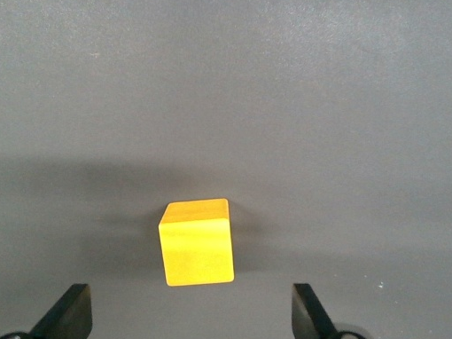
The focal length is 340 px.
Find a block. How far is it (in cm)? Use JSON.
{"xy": [198, 242], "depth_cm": 24.1}
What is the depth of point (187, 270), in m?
0.246
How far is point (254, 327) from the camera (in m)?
0.314
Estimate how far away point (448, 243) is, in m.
0.291
